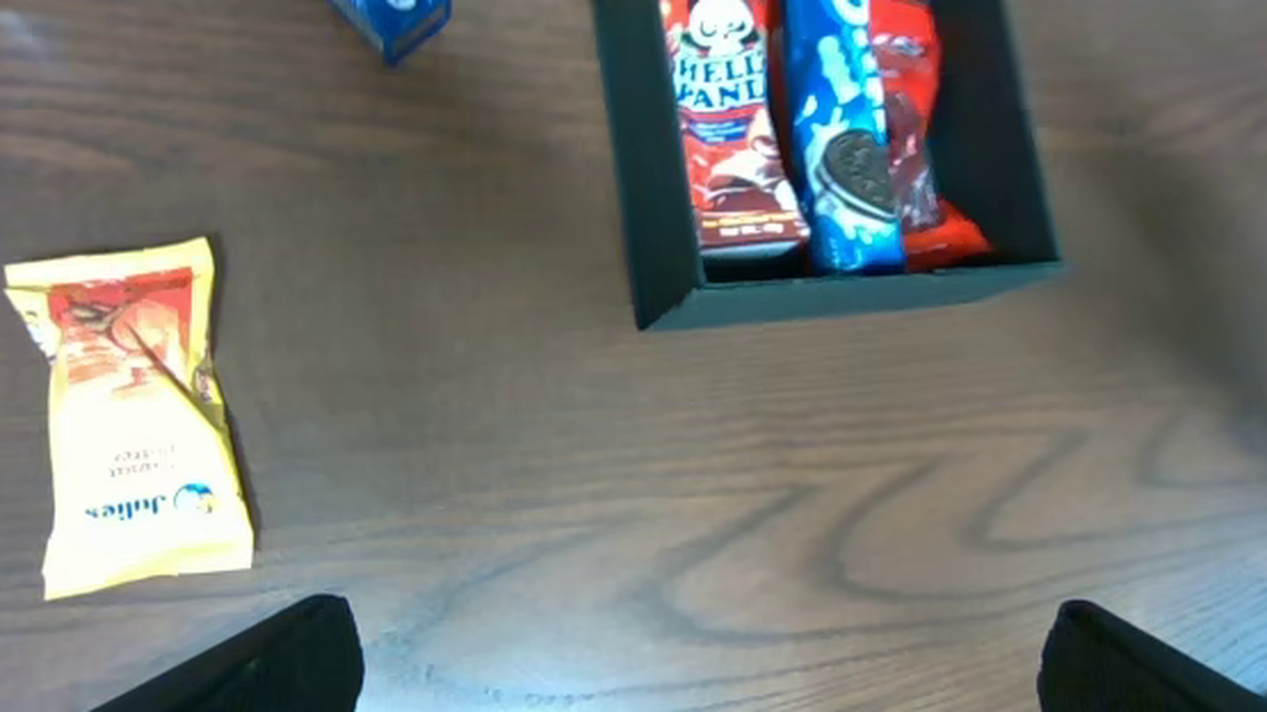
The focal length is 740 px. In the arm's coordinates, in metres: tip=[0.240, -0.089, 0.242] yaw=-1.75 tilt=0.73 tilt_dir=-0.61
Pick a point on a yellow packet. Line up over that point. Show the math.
Yellow packet: pixel (113, 306)
Spot straight below the gripper: (492, 554)
Error right in the picture ~ -0.145 m
Error up in the picture ~ 0.091 m
Picture right, in the arm's axes = (cos(yaw), sin(yaw)) = (cos(-1.75), sin(-1.75)) = (-0.178, -0.984)
Picture up, in the arm's axes = (-sin(yaw), cos(yaw)) = (0.984, -0.178)
Move = error right * picture right + error up * picture up = -0.145 * (-0.178, -0.984) + 0.091 * (0.984, -0.178) = (0.115, 0.126) m
Goal = tip + move = (0.240, -0.089) + (0.115, 0.126) = (0.355, 0.037) m
Distance to move = sqrt(0.115**2 + 0.126**2) = 0.171 m
Lined up already (within 0.02 m)? 0.171 >= 0.02, so no
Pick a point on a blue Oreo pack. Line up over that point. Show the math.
Blue Oreo pack: pixel (834, 78)
Spot straight below the gripper: (492, 554)
Error right in the picture ~ 0.132 m
Error up in the picture ~ 0.216 m
Picture right, in the arm's axes = (cos(yaw), sin(yaw)) = (cos(-1.75), sin(-1.75)) = (-0.178, -0.984)
Picture up, in the arm's axes = (-sin(yaw), cos(yaw)) = (0.984, -0.178)
Move = error right * picture right + error up * picture up = 0.132 * (-0.178, -0.984) + 0.216 * (0.984, -0.178) = (0.189, -0.168) m
Goal = tip + move = (0.240, -0.089) + (0.189, -0.168) = (0.429, -0.257) m
Distance to move = sqrt(0.189**2 + (-0.168)**2) = 0.253 m
Lined up already (within 0.02 m)? 0.253 >= 0.02, so no
